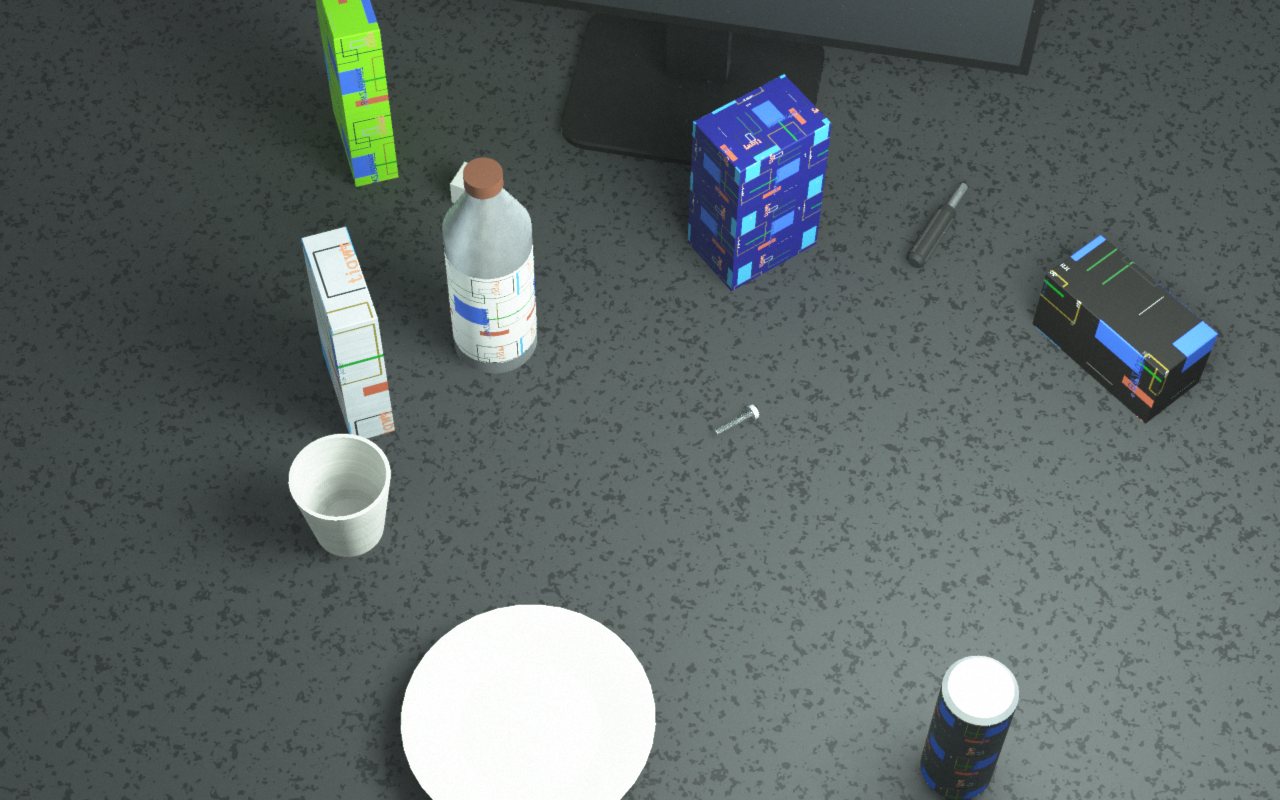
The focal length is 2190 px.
What's the camera's distance to the screwdriver seen at x=934, y=230? 1.87 m.
What's the distance to the bolt seen at x=739, y=419 from the camera position? Somewhere near 1.77 m.
Please determine whether the surface at x=991, y=229 is closer to the camera than the surface at x=449, y=647. no
depth of the plate seen at x=528, y=710 I'd estimate 1.63 m.
